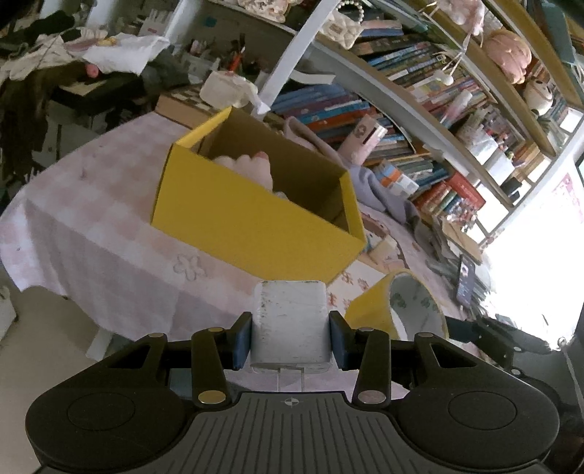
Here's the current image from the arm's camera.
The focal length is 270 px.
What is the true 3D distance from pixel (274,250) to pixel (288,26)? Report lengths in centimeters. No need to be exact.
68
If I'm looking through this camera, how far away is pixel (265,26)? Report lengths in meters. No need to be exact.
0.72
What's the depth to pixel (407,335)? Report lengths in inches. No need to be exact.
9
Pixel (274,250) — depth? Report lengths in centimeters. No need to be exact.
32
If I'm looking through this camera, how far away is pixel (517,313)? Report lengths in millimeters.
1286
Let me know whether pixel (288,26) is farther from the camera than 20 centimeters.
yes
